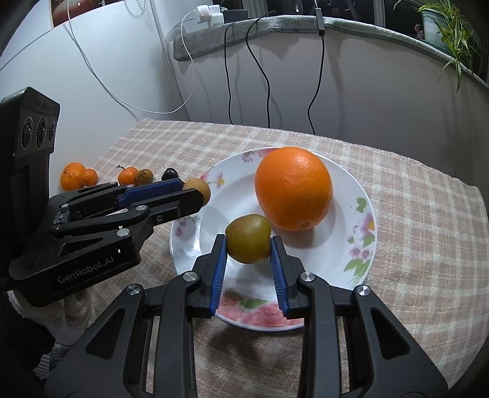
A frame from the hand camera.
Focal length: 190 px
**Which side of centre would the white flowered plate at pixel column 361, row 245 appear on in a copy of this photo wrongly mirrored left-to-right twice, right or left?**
Right

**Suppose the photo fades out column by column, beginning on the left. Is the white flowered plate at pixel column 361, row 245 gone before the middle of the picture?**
No

